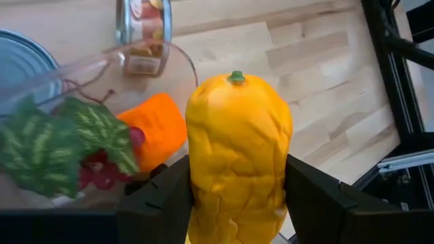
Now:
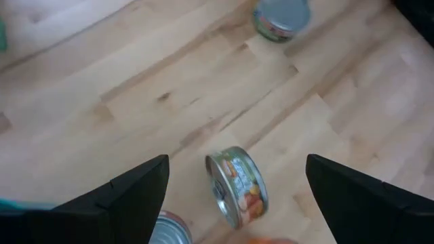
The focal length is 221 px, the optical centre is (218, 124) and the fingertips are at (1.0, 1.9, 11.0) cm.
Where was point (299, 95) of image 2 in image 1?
[248, 14]
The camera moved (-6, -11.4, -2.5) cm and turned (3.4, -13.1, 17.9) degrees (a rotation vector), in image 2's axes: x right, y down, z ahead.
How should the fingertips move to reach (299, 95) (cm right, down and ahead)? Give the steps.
In image 1: (248, 14)
Lens distortion: small
With the camera's turn undone = (248, 14) rotated by (-3.4, 13.1, -17.9) degrees = (265, 14)
Shift in y = 14 - 95 = -81 px
Pixels from centre = 14 - 124 = -110 px
Depth = (focal length × move down - pixels from centre × move ahead) / shift = (221 × (-11.4) - (-110) × (-2.5)) / (-81) = (-2519.4 - 275) / (-81) = -2794.4 / (-81) = 34.5 cm
Right of the camera = (x - centre x) × depth / focal length = (299 - 218) × 34.5 / 221 = 12.6 cm
Down from the camera = (y - centre y) × depth / focal length = (95 - 124) × 34.5 / 221 = -4.5 cm
Offset = (right, down, depth) - fingertips = (12.6, -4.5, 34.5) - (1.0, 1.9, 11.0) = (11.6, -6.4, 23.5) cm
Is that point where the fingertips would close? no
